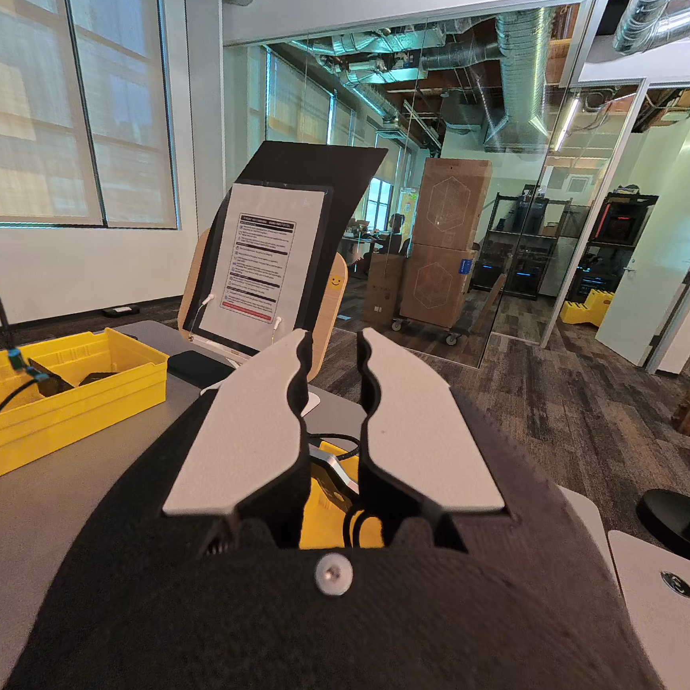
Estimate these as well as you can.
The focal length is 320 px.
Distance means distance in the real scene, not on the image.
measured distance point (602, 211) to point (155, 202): 5951 millimeters.
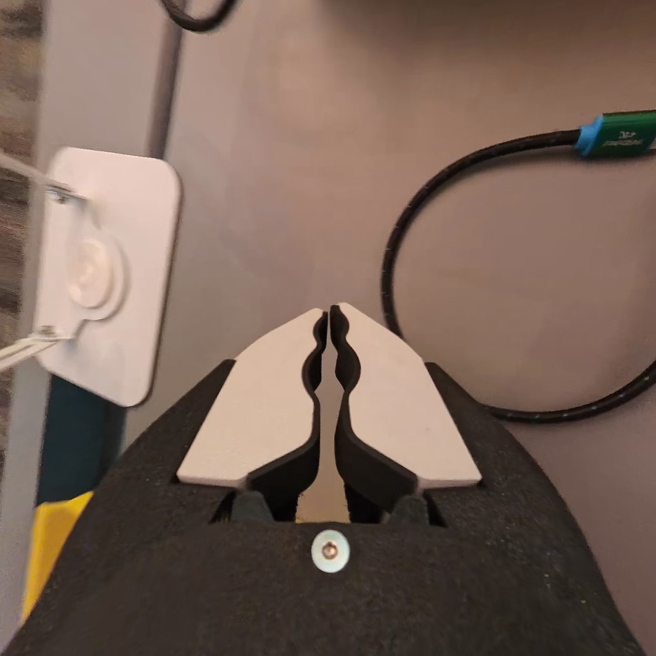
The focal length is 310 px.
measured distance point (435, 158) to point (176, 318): 239 millimeters.
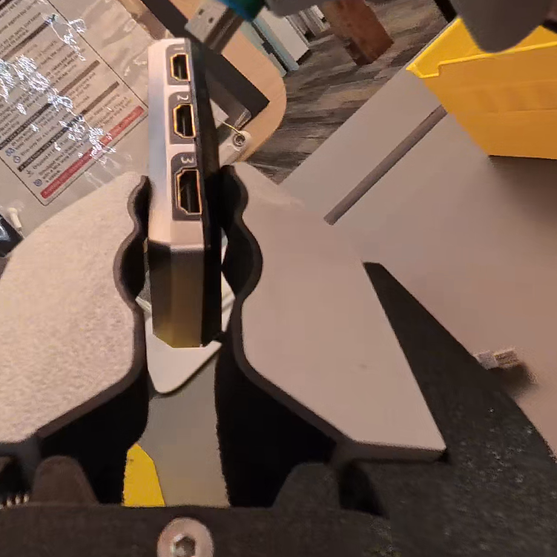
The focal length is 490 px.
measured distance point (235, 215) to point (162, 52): 59 millimeters.
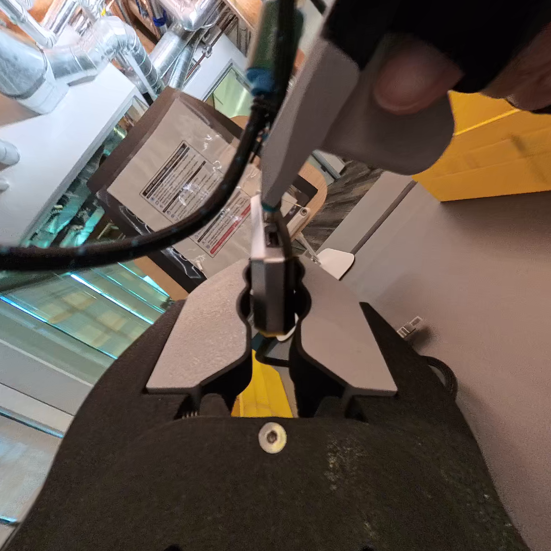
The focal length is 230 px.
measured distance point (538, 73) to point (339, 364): 119 millimeters.
